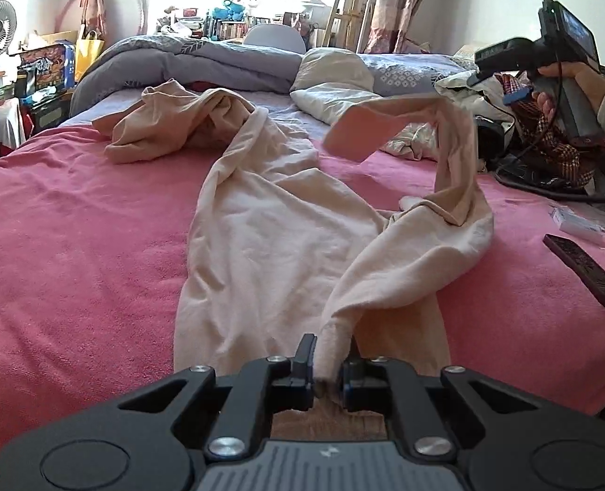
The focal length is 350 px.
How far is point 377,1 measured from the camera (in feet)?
6.484

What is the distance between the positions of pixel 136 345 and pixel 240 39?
9.846ft

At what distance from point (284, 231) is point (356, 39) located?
2.443 metres

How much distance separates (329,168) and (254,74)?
721 mm

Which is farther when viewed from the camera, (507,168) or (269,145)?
(507,168)

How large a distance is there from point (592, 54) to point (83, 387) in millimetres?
553

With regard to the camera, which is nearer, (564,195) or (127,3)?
(564,195)

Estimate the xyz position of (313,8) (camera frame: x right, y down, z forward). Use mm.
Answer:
(39, -1812, 2232)

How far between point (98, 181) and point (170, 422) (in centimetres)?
40.6

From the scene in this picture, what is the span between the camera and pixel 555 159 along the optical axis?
725 mm

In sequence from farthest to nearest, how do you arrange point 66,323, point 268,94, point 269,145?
1. point 268,94
2. point 269,145
3. point 66,323

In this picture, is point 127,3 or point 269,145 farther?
point 127,3

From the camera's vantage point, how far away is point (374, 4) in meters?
2.027

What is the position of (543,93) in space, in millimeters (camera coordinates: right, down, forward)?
(279, -186, 315)

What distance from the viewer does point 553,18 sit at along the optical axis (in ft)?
0.824

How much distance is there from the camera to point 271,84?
1.077 m

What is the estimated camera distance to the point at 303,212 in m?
0.339

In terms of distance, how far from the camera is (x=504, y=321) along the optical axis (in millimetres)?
262

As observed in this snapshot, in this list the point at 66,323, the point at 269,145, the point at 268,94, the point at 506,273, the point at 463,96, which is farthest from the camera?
the point at 268,94

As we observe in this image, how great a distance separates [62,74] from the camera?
146.7 centimetres

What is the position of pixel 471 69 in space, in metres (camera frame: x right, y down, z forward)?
(0.774, -0.848, 1.366)

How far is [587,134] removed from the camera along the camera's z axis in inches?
10.16

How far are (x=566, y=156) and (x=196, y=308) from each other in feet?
3.095
